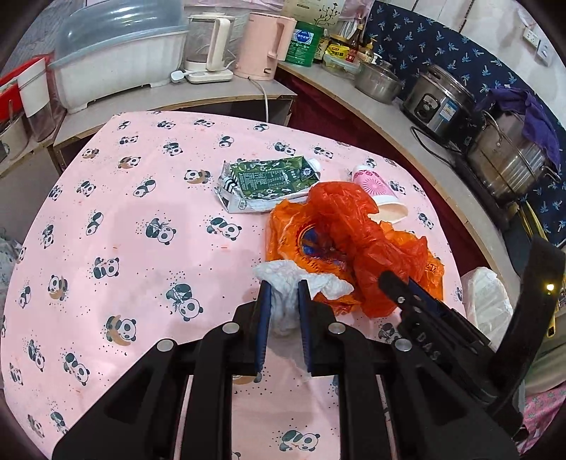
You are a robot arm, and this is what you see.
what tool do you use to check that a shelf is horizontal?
a spirit level
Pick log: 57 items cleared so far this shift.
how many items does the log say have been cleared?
The log says 57 items have been cleared so far.
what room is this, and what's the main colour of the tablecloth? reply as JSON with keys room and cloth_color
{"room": "kitchen", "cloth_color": "pink"}
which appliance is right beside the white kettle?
a pink kettle
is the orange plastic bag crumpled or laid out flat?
crumpled
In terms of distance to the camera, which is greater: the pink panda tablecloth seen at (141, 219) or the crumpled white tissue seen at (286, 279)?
pink panda tablecloth
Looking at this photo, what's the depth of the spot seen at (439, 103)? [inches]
20.1
